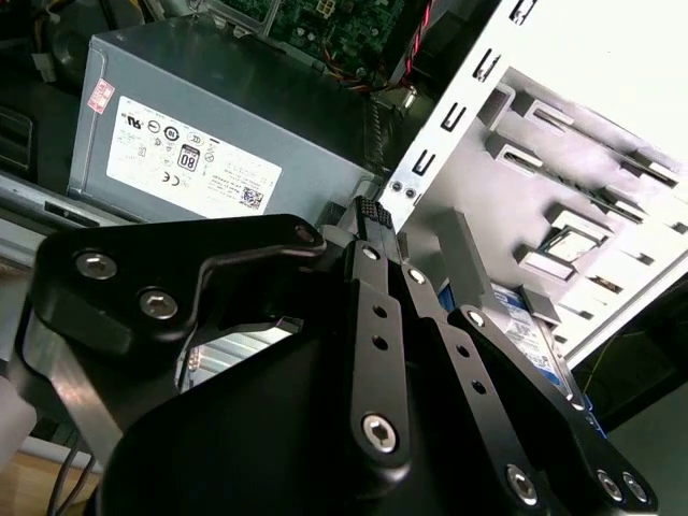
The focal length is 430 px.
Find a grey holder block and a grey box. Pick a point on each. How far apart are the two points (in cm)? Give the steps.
Grey holder block: at (507, 153), depth ≈ 33.1 cm
Grey box: at (234, 90), depth ≈ 20.1 cm
Difference across the image ≈ 18.0 cm
Depth difference = 33.1 - 20.1 = 13.0 cm
Straight-line distance = sqrt(difference across the image^2 + depth difference^2) = sqrt(18.0^2 + 13.0^2) = 22.2 cm
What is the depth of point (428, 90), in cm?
18.1
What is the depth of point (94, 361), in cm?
6.9
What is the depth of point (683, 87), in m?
0.32
